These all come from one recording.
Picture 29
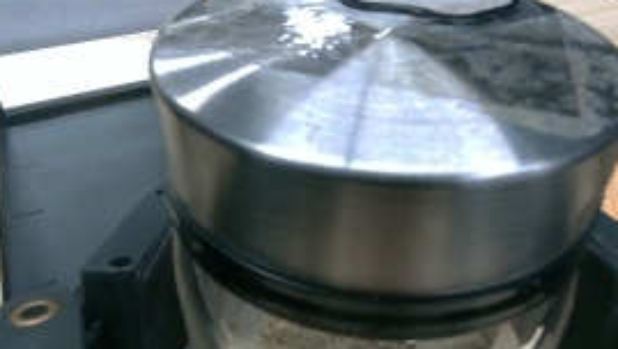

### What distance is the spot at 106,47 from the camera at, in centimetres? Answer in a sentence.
Looking through the camera, the spot at 106,47 is about 40.3 centimeters away.

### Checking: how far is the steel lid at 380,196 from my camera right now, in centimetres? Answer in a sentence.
Seen from the camera, the steel lid at 380,196 lies at a depth of 4.5 centimeters.

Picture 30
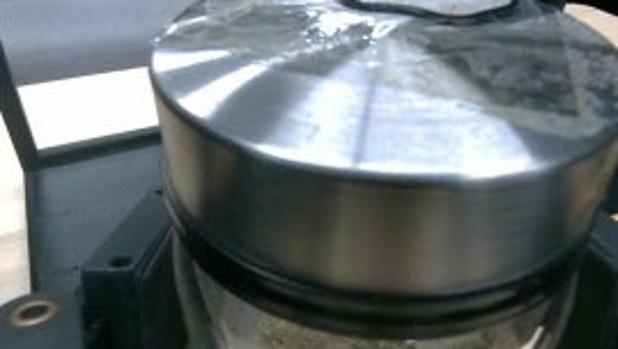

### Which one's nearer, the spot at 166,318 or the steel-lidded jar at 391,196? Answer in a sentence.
Comparing the spot at 166,318 and the steel-lidded jar at 391,196, the smaller distance from the camera belongs to the steel-lidded jar at 391,196.

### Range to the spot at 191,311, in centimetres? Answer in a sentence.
Measured from the camera, the spot at 191,311 is 7.2 centimeters away.

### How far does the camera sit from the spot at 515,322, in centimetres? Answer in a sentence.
The image puts the spot at 515,322 at a depth of 5.9 centimeters.

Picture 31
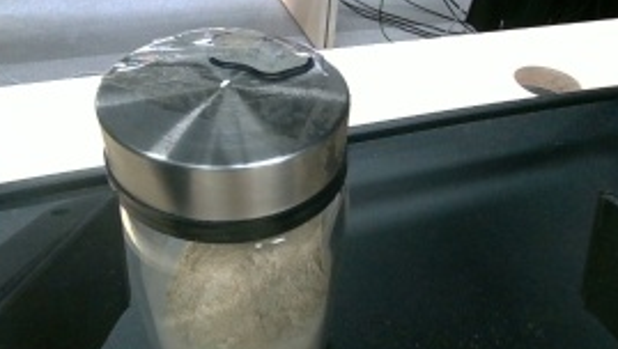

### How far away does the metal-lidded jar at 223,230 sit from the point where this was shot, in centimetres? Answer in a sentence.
In camera coordinates, the metal-lidded jar at 223,230 has a depth of 9.3 centimeters.

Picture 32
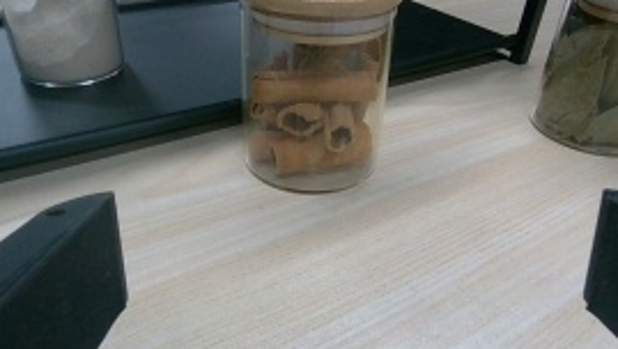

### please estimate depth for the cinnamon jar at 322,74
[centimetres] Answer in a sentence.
The estimated depth of the cinnamon jar at 322,74 from the camera is 19.3 centimeters.

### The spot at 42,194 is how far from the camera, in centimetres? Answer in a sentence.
The spot at 42,194 has a depth from the camera of 20.7 centimeters.

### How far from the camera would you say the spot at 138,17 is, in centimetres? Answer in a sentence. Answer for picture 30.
The image puts the spot at 138,17 at a depth of 215.2 centimeters.

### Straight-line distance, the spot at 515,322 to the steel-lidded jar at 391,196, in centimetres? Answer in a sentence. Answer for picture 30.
The estimated distance from the steel-lidded jar at 391,196 to the spot at 515,322 is 2.7 centimeters.

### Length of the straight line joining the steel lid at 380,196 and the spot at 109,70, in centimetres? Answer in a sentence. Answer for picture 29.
The spot at 109,70 lies at a distance from the steel lid at 380,196 of about 37.4 centimeters.

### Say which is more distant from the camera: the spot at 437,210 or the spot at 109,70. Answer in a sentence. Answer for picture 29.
Of the spot at 437,210 and the spot at 109,70, the one farther from the camera is the spot at 109,70.

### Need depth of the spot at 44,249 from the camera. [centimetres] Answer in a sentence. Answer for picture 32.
In camera coordinates, the spot at 44,249 has a depth of 7.0 centimeters.

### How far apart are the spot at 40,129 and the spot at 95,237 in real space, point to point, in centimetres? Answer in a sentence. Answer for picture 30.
The distance of the spot at 40,129 from the spot at 95,237 is about 13.1 centimeters.

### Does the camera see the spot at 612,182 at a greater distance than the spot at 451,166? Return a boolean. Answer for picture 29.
true

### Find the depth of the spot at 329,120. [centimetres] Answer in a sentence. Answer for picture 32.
The camera sees the spot at 329,120 at a depth of 20.4 centimeters.

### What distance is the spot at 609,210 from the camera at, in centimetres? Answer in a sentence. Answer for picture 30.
Seen from the camera, the spot at 609,210 lies at a depth of 27.7 centimeters.

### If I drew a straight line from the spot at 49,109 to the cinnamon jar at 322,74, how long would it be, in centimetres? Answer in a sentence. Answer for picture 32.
Taking depth into account, the spot at 49,109 and the cinnamon jar at 322,74 are 15.4 centimeters apart.

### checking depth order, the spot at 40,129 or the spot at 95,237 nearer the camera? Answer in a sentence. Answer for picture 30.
When the spot at 40,129 and the spot at 95,237 are compared by distance to the camera, the closer is the spot at 95,237.

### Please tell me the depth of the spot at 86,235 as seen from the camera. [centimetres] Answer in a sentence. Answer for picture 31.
The spot at 86,235 lies at roughly 8.1 centimeters from the camera.

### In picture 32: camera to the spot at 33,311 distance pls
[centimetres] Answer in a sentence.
The spot at 33,311 sits 6.6 centimeters from the camera.

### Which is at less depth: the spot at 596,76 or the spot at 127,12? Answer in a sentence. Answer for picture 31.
Of the spot at 596,76 and the spot at 127,12, nearest the camera position is the spot at 596,76.

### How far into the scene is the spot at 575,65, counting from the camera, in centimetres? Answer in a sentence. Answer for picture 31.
The spot at 575,65 is at a depth of 40.0 centimeters.

